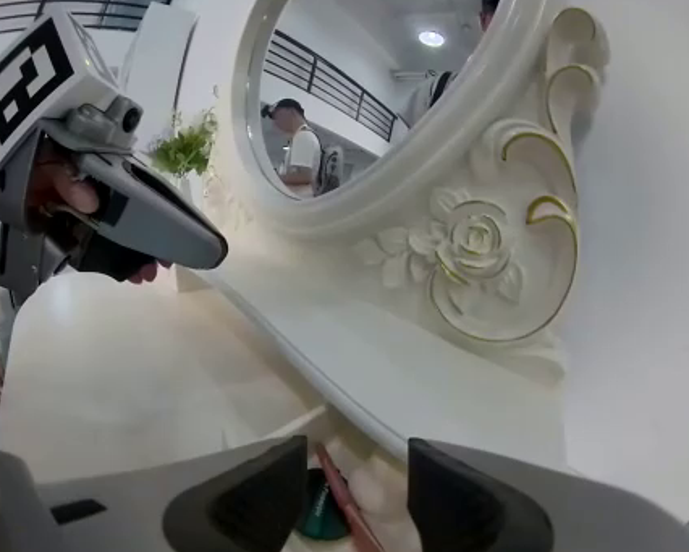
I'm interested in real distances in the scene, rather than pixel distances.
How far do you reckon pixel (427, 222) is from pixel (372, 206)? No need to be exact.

6 centimeters.

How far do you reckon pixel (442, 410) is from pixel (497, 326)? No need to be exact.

9 centimeters.

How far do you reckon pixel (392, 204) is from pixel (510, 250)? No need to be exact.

12 centimeters.

